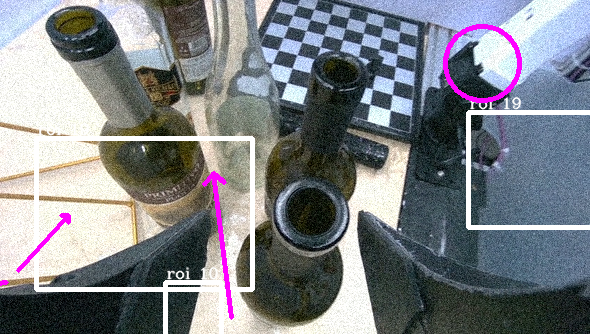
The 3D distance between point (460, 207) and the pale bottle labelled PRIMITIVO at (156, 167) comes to 41.2 cm.
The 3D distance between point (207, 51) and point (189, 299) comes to 39.7 cm.
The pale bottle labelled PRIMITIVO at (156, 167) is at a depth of 22.1 cm.
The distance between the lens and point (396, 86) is 52.7 cm.
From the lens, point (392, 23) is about 61.2 cm away.
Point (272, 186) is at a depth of 22.9 cm.
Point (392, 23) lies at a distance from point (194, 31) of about 41.4 cm.
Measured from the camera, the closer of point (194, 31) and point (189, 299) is point (189, 299).
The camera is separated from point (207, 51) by 43.4 cm.
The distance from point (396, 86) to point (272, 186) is 39.0 cm.
